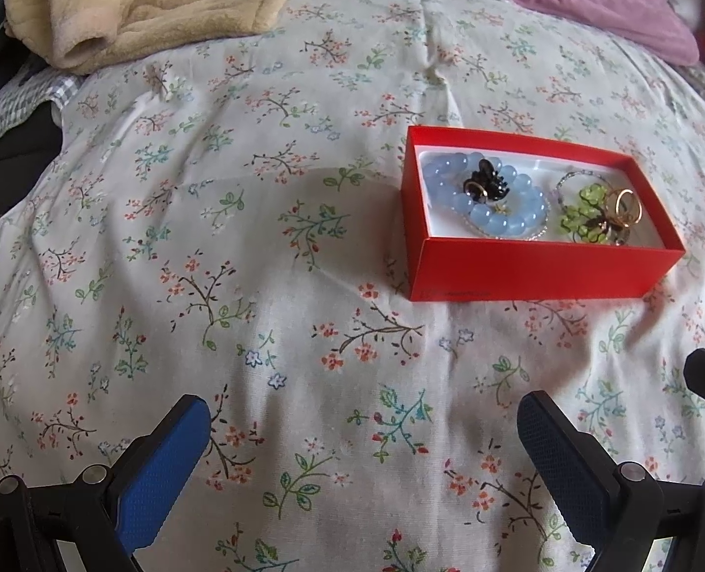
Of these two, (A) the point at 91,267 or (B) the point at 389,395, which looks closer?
(B) the point at 389,395

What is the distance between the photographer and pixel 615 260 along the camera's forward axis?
15.9 centimetres

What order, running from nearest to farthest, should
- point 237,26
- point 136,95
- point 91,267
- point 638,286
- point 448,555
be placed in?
1. point 448,555
2. point 638,286
3. point 91,267
4. point 237,26
5. point 136,95

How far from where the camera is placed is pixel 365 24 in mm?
343

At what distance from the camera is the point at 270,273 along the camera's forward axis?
21.0 cm

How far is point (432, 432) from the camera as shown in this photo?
0.17 metres

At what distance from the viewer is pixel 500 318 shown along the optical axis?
0.20 metres

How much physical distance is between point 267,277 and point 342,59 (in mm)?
285

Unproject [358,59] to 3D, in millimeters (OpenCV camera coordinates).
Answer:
(4, -252, 340)

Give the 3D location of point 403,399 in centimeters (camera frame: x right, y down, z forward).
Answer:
(2.5, 5.8, 17.3)

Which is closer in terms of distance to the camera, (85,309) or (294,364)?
(294,364)

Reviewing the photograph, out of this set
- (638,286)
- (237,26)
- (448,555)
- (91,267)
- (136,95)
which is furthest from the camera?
(136,95)

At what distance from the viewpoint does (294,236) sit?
0.726ft

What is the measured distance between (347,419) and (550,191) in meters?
0.18

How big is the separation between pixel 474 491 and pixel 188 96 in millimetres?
474

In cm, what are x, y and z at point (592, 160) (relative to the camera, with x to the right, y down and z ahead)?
(17.2, -9.1, 20.4)

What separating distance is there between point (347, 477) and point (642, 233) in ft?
0.78

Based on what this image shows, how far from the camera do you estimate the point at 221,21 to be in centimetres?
34.6

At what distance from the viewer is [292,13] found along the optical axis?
36.6cm

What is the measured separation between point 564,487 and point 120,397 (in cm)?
22.5

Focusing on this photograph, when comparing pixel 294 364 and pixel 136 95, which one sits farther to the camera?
pixel 136 95

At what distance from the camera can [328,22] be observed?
34.8 centimetres

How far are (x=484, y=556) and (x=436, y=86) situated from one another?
14.81 inches
